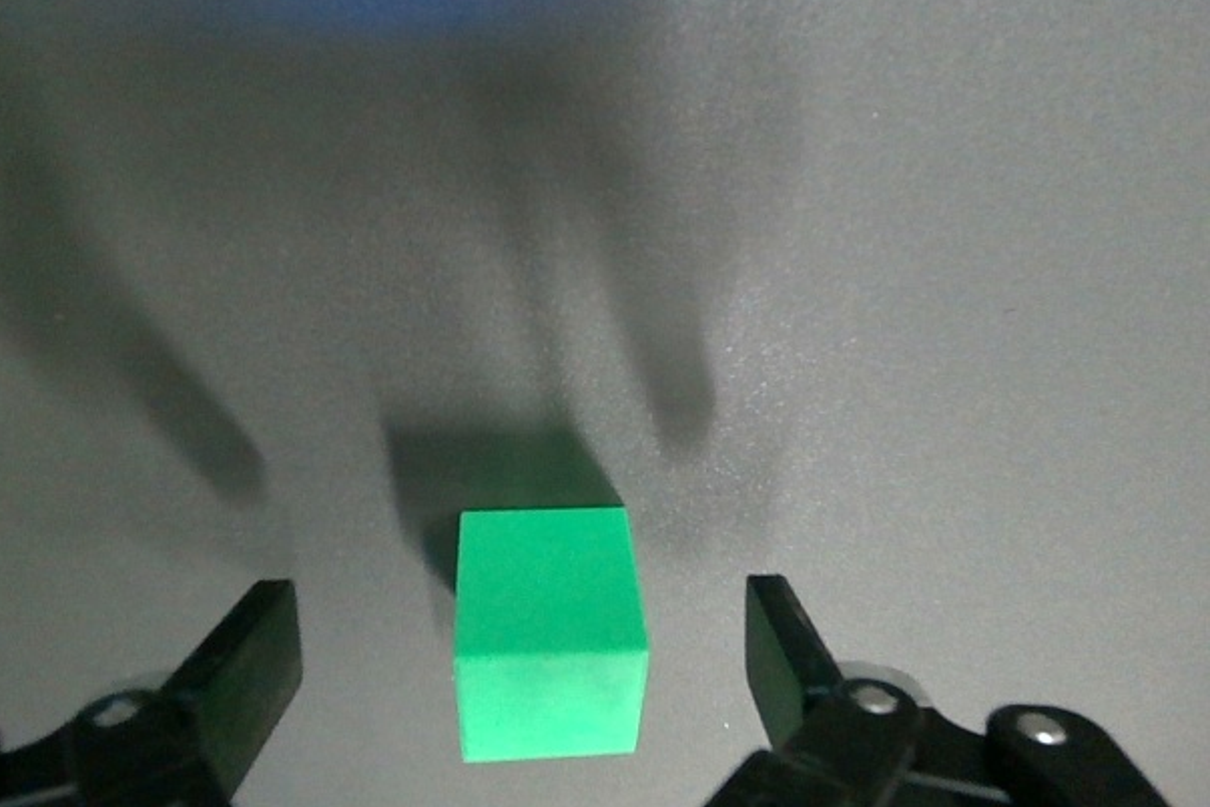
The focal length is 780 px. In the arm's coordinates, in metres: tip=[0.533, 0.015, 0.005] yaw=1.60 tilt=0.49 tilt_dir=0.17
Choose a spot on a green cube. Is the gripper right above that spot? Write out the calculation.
Green cube: at (548, 633)
Where the gripper would land: (525, 629)
Error right in the picture: about 0.006 m
Error up in the picture: about 0.023 m
Picture right, in the arm's axes = (cos(yaw), sin(yaw)) = (cos(1.60), sin(1.60)) = (-0.029, 1.000)
Picture up, in the arm's axes = (-sin(yaw), cos(yaw)) = (-1.000, -0.029)
Move = error right * picture right + error up * picture up = 0.006 * (-0.029, 1.000) + 0.023 * (-1.000, -0.029) = (-0.023, 0.005) m
Goal = tip + move = (0.533, 0.015) + (-0.023, 0.005) = (0.510, 0.020) m
Length of the move = sqrt((-0.023)^2 + 0.005^2) = 0.024 m
Lined up (within 0.02 m)? 0.024 >= 0.02, so no
